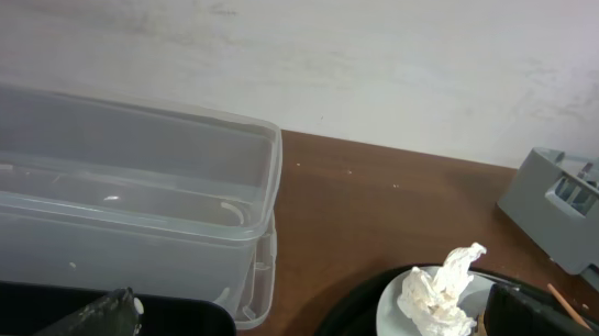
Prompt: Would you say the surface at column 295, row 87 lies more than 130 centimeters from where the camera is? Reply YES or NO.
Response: NO.

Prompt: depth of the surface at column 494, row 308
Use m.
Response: 0.089 meters.

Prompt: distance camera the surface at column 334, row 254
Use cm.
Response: 37.5 centimeters.

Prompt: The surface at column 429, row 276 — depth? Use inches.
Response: 12.0 inches.

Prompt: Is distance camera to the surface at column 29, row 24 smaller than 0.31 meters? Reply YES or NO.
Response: NO.

